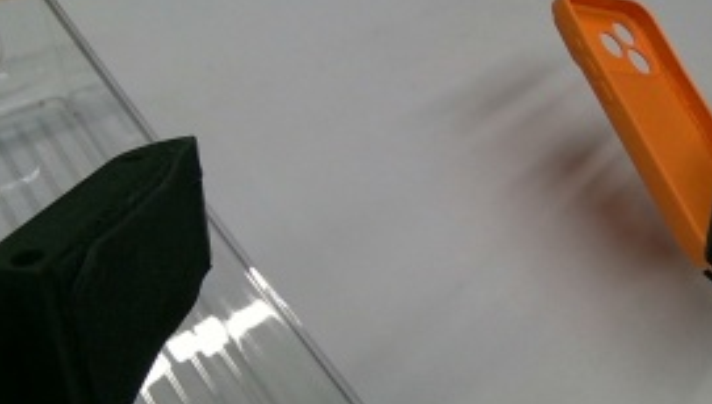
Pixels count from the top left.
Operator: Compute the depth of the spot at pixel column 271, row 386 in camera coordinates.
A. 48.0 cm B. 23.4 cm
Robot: B
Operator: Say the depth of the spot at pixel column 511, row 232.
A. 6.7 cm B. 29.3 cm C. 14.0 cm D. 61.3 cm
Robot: B
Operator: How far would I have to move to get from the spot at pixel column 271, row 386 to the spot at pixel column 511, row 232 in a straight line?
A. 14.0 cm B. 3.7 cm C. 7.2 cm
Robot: A
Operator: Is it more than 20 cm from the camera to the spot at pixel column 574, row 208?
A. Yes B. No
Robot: A
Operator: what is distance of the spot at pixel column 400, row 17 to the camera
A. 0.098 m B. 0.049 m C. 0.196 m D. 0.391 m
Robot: D
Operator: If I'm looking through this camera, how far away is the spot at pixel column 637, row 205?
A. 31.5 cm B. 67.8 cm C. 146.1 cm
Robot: A
